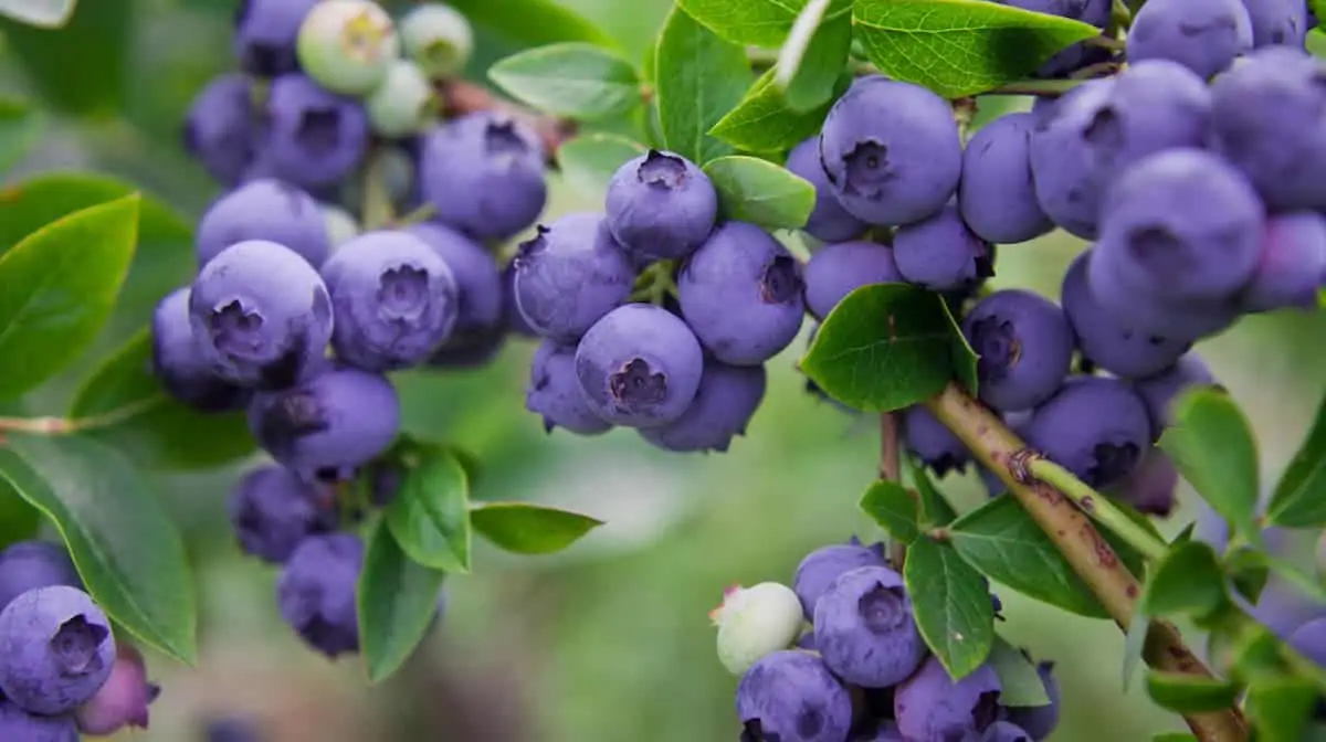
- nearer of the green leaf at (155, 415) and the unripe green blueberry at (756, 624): the unripe green blueberry
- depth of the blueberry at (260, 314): 9in
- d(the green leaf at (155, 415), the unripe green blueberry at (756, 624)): 3in
